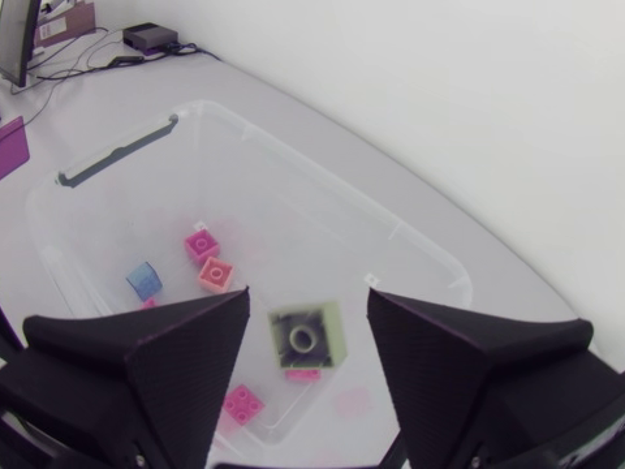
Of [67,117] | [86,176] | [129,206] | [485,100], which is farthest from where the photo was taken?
[67,117]

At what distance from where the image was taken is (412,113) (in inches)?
19.28

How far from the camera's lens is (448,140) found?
47.3 cm

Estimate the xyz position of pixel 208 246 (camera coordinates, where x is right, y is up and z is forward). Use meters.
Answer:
(-0.121, -0.015, 0.334)

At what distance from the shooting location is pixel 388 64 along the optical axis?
1.510 feet

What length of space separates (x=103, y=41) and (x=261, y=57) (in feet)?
2.451

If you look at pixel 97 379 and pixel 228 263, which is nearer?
pixel 97 379

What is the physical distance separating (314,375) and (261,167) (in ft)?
0.698

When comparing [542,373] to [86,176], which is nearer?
[542,373]

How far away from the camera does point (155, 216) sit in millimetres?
361

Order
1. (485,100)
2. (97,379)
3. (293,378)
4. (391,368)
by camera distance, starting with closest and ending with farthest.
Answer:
(97,379), (391,368), (293,378), (485,100)

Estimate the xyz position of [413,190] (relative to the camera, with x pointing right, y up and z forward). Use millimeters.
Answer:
(184, 78, 514)

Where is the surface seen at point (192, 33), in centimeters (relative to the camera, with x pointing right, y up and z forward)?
(-38.2, 62.9, 71.9)

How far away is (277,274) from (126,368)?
0.314m

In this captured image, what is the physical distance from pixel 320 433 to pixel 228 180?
10.47 inches

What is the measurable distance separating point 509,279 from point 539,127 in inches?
10.45

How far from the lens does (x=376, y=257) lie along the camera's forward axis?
0.726ft

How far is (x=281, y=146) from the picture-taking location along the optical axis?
0.223 meters

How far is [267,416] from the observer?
25.2 cm

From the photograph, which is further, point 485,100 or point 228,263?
point 485,100

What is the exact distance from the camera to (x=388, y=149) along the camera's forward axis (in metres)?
0.566

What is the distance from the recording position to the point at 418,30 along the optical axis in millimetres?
387

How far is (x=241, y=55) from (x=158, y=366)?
800 millimetres
